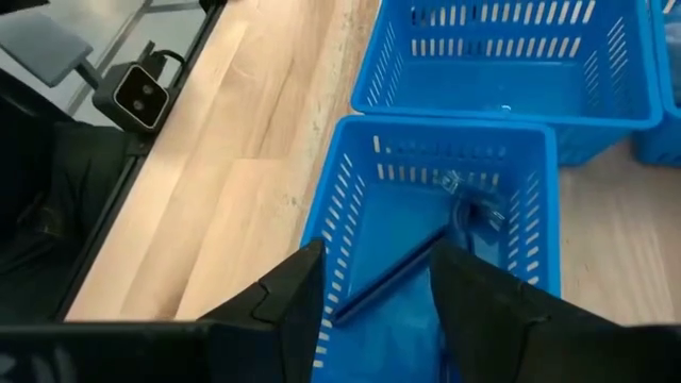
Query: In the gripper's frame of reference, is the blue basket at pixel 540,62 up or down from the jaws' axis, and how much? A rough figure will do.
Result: Shift 6 cm up.
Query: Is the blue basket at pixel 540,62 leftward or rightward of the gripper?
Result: Right, that's it.
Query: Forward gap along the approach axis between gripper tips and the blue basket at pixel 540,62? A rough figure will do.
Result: Something like 17 cm.
